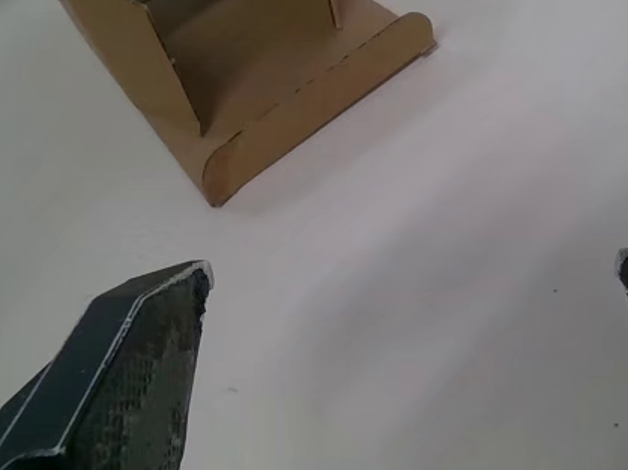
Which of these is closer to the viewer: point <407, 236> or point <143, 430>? point <143, 430>
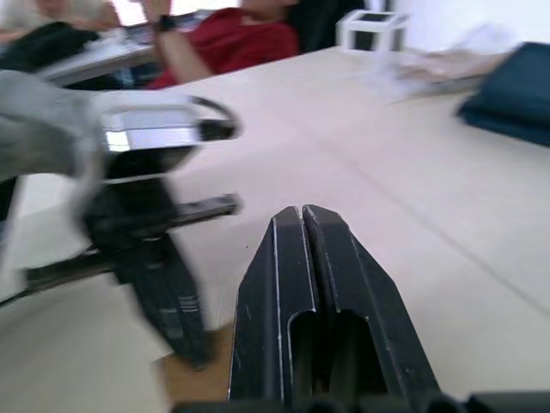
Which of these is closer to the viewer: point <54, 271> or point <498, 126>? point <54, 271>
